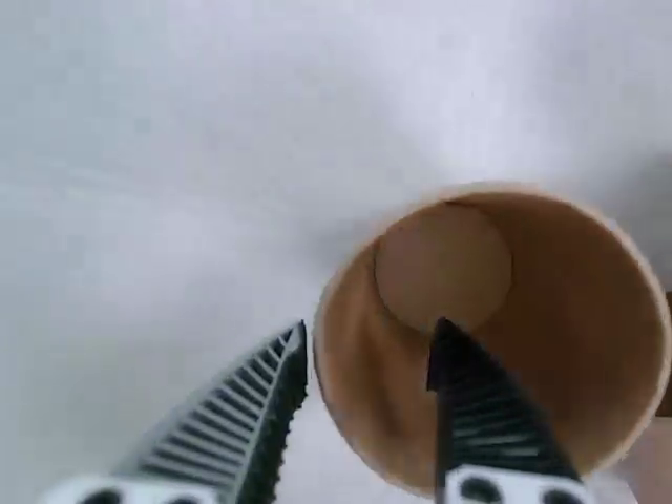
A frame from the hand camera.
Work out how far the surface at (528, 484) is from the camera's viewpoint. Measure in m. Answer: 0.074
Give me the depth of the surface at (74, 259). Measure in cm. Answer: 19.4
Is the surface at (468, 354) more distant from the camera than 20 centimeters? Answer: no
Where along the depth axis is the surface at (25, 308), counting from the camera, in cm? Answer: 20.0
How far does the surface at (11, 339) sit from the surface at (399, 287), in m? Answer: 0.167
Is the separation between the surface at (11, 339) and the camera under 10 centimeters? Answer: no
